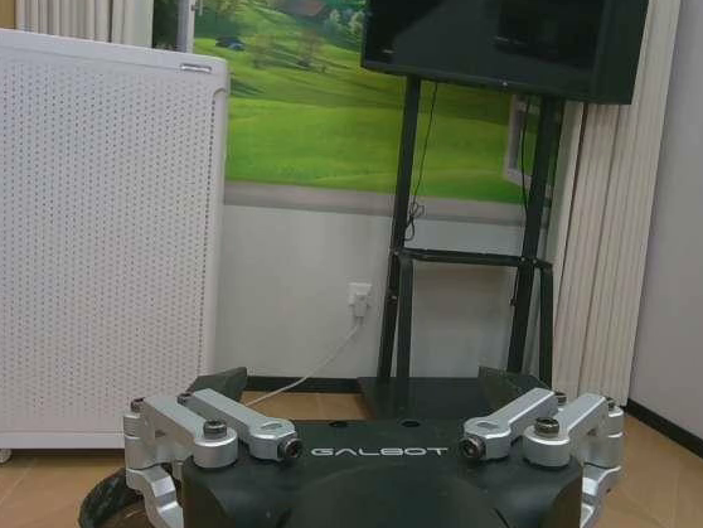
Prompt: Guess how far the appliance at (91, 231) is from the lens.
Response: Looks like 1.170 m.

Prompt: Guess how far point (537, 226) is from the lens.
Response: Looks like 1.813 m.

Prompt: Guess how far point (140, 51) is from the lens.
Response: Looks like 1.114 m.

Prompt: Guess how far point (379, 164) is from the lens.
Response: Looks like 1.793 m.

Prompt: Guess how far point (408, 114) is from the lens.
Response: Looks like 1.656 m.

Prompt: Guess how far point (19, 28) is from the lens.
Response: Looks like 1.372 m.

